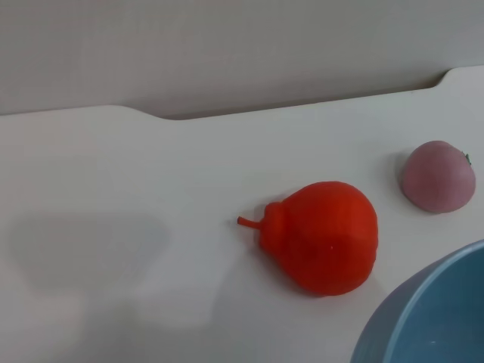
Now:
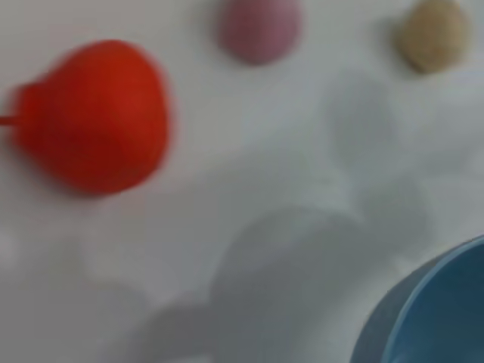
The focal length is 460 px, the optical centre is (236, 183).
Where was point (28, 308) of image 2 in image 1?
out of view
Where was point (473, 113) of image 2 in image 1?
out of view
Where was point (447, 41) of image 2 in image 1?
out of view
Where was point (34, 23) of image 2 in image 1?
[270, 157]
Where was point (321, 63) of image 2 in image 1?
[480, 220]
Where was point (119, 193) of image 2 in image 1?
[318, 295]
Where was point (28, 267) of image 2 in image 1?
[252, 339]
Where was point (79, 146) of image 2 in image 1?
[310, 255]
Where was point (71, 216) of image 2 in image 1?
[283, 306]
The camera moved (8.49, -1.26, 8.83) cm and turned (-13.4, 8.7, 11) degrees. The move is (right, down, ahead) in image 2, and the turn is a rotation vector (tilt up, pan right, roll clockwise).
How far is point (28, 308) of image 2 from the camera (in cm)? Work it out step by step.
Same point in image 1: out of view, so can't triangulate
Depth ≈ 24.1 cm
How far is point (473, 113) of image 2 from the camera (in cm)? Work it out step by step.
Same point in image 1: out of view, so can't triangulate
Depth ≈ 40.7 cm
